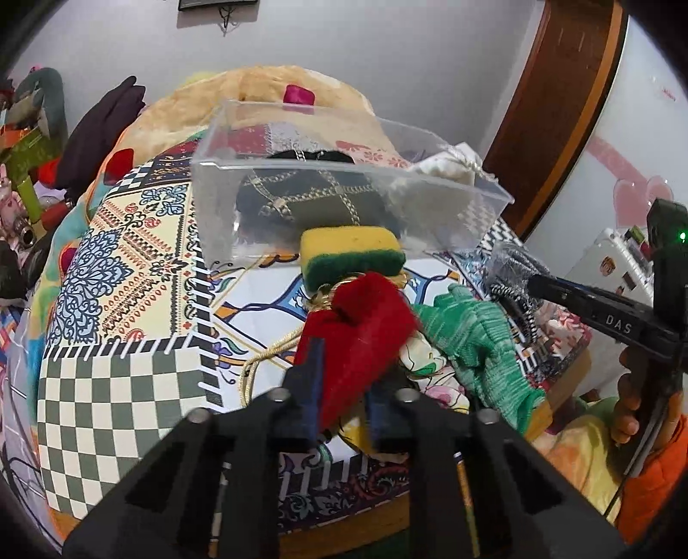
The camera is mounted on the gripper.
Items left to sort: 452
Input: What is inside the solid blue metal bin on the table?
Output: The bin on the table is clear plastic, not solid blue metal, and it holds some dark and white fabric items.
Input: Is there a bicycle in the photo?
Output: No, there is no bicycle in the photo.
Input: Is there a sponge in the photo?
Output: Yes, there is a sponge on the table.
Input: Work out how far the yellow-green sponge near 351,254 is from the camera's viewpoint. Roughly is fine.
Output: 6 inches
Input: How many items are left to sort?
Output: There are 452 items left to sort.
